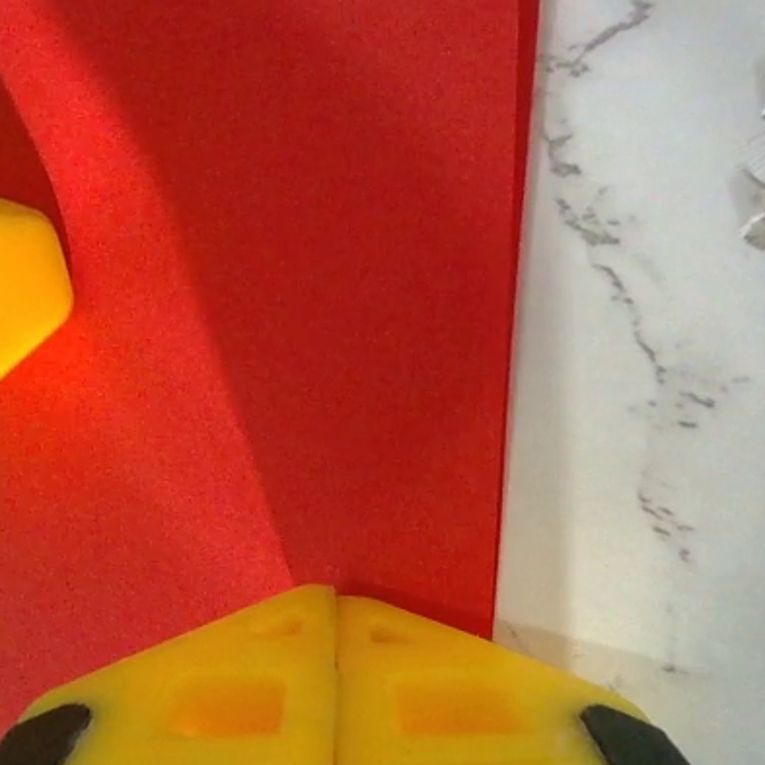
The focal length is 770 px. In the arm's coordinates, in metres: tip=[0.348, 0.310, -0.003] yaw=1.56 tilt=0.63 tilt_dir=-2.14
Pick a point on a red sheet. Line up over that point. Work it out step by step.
Red sheet: at (250, 72)
Going straight down, the gripper lands at: (344, 627)
Gap right in the picture ≈ -0.008 m
Gap up in the picture ≈ 0.066 m
Picture right, in the arm's axes = (cos(yaw), sin(yaw)) = (cos(1.56), sin(1.56)) = (0.011, 1.000)
Picture up, in the arm's axes = (-sin(yaw), cos(yaw)) = (-1.000, 0.011)
Move = gap right × picture right + gap up × picture up = -0.008 × (0.011, 1.000) + 0.066 × (-1.000, 0.011) = (-0.066, -0.007) m
New position = tip + move = (0.348, 0.310) + (-0.066, -0.007) = (0.282, 0.303) m
Distance to move = √((-0.066)² + (-0.007)²) = 0.066 m
Lined up before the move (within 0.02 m)? 0.066 ≥ 0.02, so no
